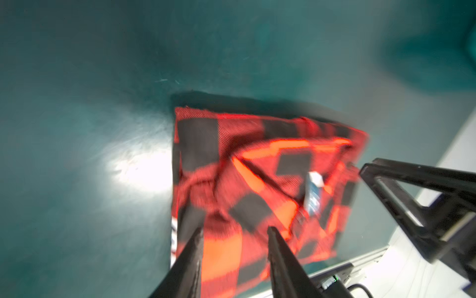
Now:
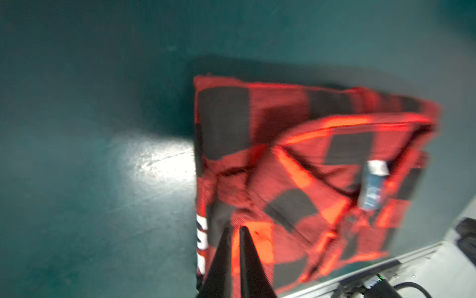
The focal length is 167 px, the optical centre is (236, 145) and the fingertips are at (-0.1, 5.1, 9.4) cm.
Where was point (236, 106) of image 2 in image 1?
[208, 131]
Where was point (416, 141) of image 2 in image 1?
[343, 158]
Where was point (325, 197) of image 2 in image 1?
[277, 201]
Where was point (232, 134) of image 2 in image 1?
[204, 152]
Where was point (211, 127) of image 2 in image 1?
[187, 147]
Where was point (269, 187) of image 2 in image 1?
[231, 192]
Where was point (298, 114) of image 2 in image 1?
[256, 137]
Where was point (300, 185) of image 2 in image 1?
[256, 190]
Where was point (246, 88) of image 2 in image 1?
[216, 118]
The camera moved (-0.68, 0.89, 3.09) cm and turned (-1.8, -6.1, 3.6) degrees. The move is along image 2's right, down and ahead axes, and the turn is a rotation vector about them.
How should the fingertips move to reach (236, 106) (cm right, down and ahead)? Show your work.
Same point in image 1: (208, 131)
Lens distortion: small
Corrected for the turn = (208, 131) rotated by (1.8, 6.1, -3.6) degrees = (225, 127)
Parallax in y = 127 - 106 = 21 px
Pixels from centre = 127 - 145 = -18 px
Depth = (focal length * move down - pixels from centre * move ahead) / parallax = (167 * 0.89 - (-18) * 3.09) / 21 = (148.63 - (-55.62)) / 21 = 204.25 / 21 = 9.7 cm
Right of the camera ≈ 0.0 cm
Down from the camera ≈ -2.1 cm
From the fingertips = (right, down, depth) - fingertips = (0.0, -2.1, 9.7) - (-0.1, 5.1, 9.4) = (0.1, -7.2, 0.3) cm
Would the fingertips close on that exact spot? no
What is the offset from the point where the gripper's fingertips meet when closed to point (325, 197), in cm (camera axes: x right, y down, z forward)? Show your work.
Same point in image 1: (277, 201)
Lens distortion: small
Corrected for the turn = (277, 201) rotated by (1.8, 6.1, -3.6) degrees = (299, 194)
Parallax in x = 299 - 325 = -26 px
Pixels from centre = 299 - 236 = 63 px
Depth = (focal length * move right - pixels from centre * move ahead) / parallax = (167 * (-0.68) - 63 * 3.09) / (-26) = (-113.56 - 194.67) / (-26) = -308.23 / (-26) = 11.9 cm
Right of the camera ≈ 6.3 cm
Down from the camera ≈ 3.5 cm
From the fingertips = (right, down, depth) - fingertips = (6.3, 3.5, 11.9) - (-0.1, 5.1, 9.4) = (6.4, -1.6, 2.5) cm
Would the fingertips close on that exact spot? no
